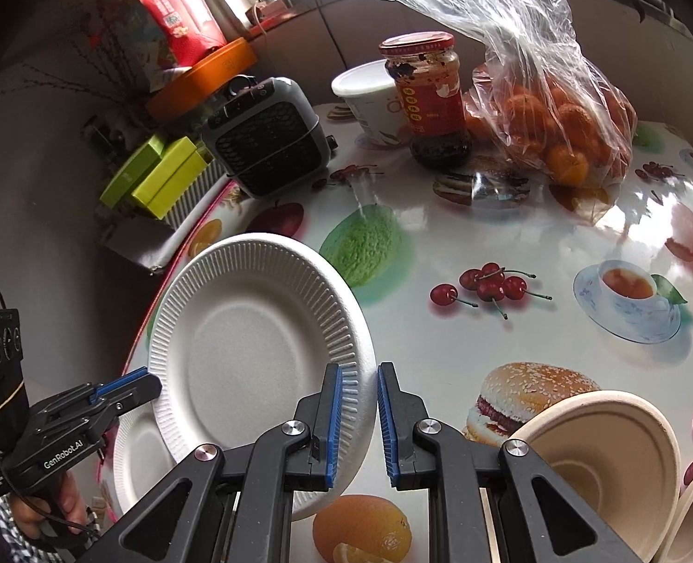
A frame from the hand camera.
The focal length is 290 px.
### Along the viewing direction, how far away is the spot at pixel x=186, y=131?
539 mm

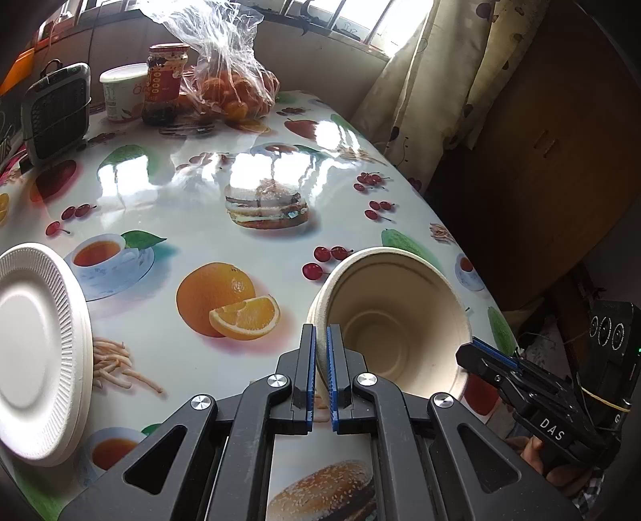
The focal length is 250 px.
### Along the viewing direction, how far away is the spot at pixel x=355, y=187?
348 mm

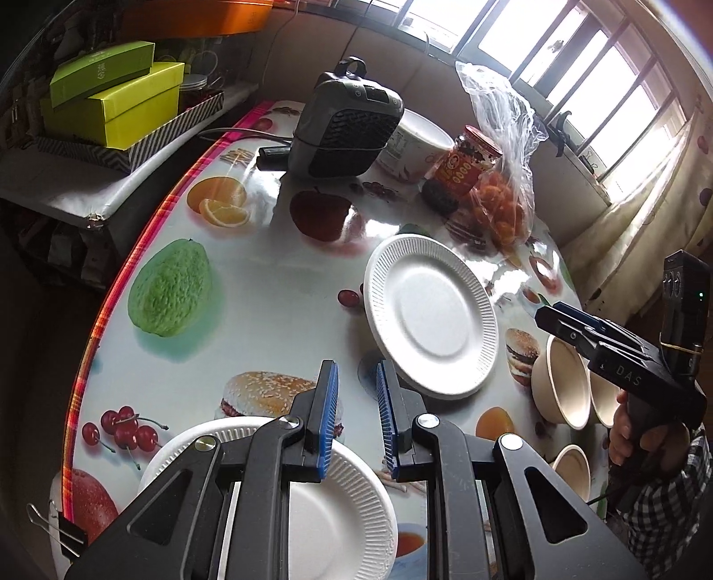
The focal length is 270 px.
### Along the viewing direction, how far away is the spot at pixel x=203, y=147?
375 mm

